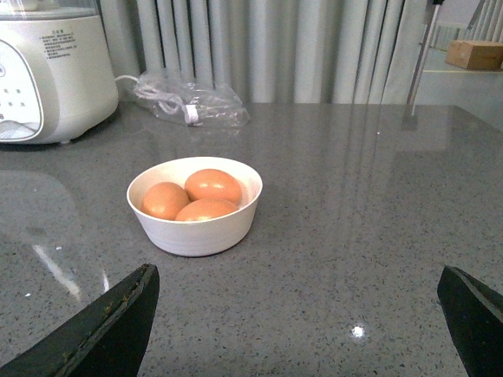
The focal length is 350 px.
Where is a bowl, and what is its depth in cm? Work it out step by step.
Position in the image: (211, 237)
Edges: (131, 206), (256, 206)
Size in the image = 256 − 131 = 125 px
True size ≈ 10.4 cm
Distance = focal length × true size / size in the image = 350 × 10.4 / 125 = 29.1 cm
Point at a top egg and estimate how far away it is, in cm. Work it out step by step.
Position in the image: (209, 183)
Edges: (185, 183), (240, 187)
Size in the image = √((240 − 185)² + (187 − 183)²) = 55 px
True size ≈ 5.4 cm
Distance = focal length × true size / size in the image = 350 × 5.4 / 55 = 34.4 cm
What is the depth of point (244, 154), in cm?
48.6
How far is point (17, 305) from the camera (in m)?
0.247
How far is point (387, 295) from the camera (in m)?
0.259
